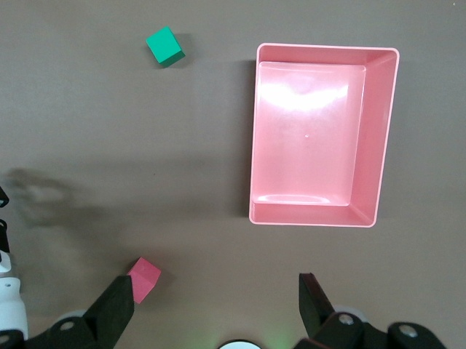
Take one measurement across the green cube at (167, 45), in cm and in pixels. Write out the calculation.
Actual size: about 4.8 cm
Edge pixels: (154, 54), (176, 40)
Size in pixels = sqrt((176 - 154)^2 + (54 - 40)^2) = 26 px
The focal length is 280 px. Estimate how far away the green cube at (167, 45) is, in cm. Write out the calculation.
Distance = focal length * actual size / size in pixels = 280 * 4.8 / 26 = 51.7 cm
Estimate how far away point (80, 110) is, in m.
0.586
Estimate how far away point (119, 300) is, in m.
0.132
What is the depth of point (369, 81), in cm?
55.5
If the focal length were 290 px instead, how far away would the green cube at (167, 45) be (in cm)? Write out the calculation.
Distance = focal length * actual size / size in pixels = 290 * 4.8 / 26 = 53.5 cm
